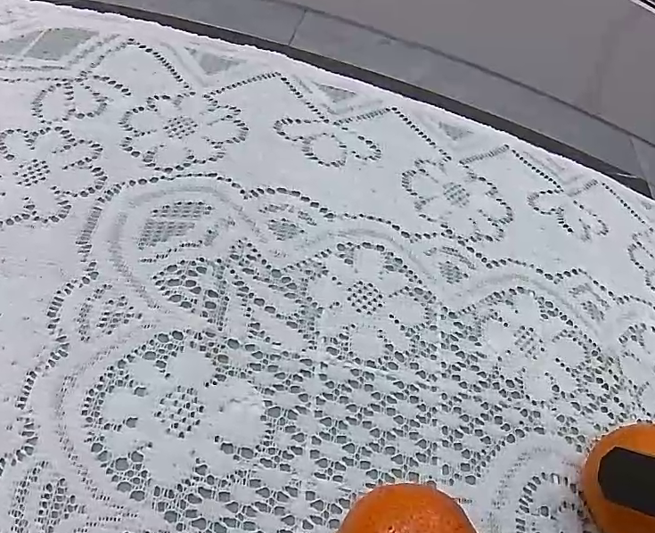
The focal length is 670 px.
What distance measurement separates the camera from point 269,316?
0.246 metres

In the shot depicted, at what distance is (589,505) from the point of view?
210mm

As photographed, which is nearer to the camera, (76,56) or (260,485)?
(260,485)

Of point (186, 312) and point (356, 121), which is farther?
point (356, 121)

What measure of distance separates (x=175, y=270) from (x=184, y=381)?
4.9cm

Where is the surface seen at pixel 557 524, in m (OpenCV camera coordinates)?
(0.081, 0.091, 0.213)

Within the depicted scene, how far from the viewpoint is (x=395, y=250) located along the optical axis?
28.9 cm

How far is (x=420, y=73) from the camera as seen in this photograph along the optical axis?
51.51 inches

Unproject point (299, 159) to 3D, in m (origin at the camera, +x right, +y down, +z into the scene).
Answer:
(-0.014, -0.052, 0.316)

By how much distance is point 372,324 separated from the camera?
10.04 inches

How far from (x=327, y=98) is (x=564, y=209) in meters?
0.143

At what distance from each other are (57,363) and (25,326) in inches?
0.77

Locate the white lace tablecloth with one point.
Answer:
[59, 299]

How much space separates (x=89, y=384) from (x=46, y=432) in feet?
0.073

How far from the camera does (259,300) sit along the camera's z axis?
25.0 cm

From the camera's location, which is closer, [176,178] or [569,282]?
[176,178]

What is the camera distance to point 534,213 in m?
0.341

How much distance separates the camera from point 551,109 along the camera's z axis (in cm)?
139.0
